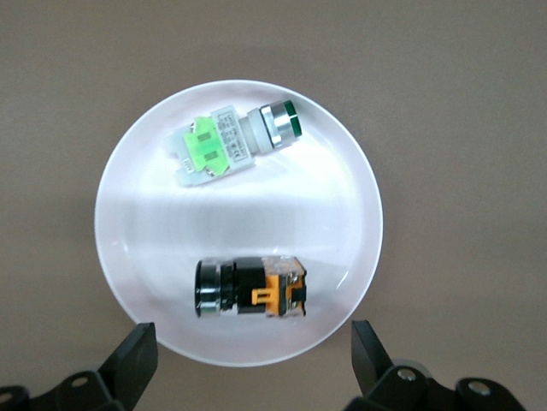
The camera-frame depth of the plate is 22.4 centimeters.
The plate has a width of 18.2 centimeters.
